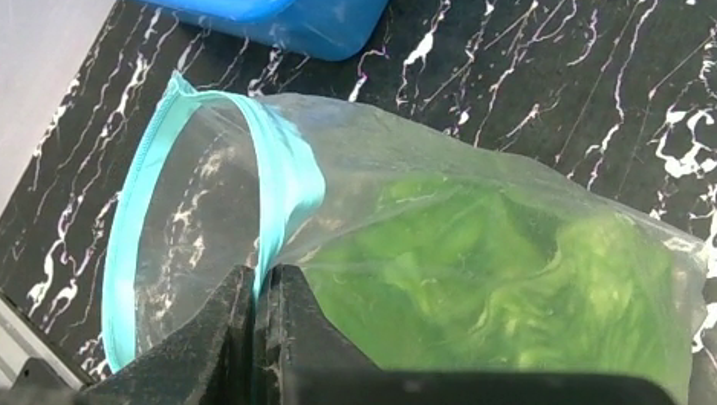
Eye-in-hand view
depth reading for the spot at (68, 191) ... 24.6 inches
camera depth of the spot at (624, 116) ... 15.8 inches
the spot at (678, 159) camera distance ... 15.0 inches
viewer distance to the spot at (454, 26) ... 18.7 inches
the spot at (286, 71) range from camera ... 21.2 inches
